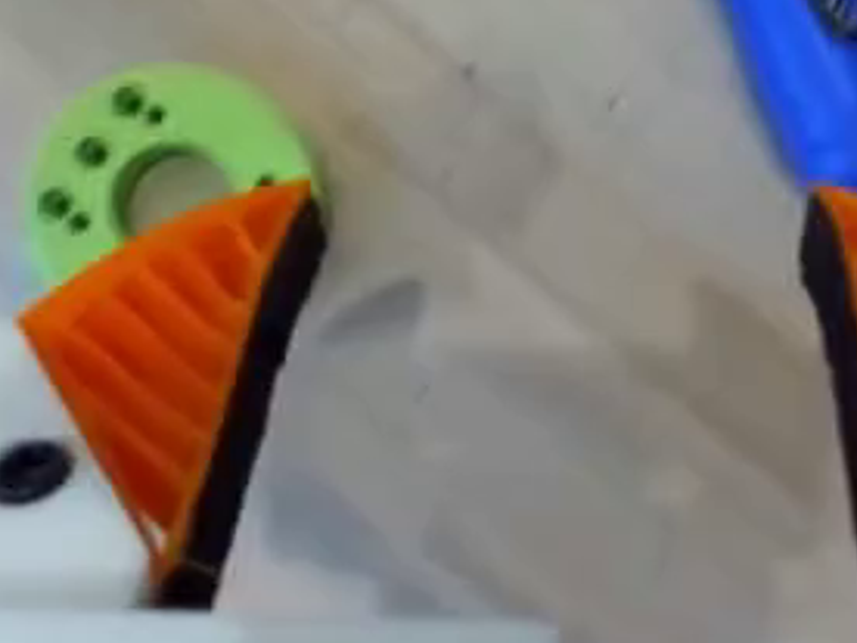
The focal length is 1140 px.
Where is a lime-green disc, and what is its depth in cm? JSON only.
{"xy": [169, 110], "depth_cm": 35.4}
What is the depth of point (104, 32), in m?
0.372
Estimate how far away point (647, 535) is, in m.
0.375
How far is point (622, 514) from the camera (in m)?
0.375
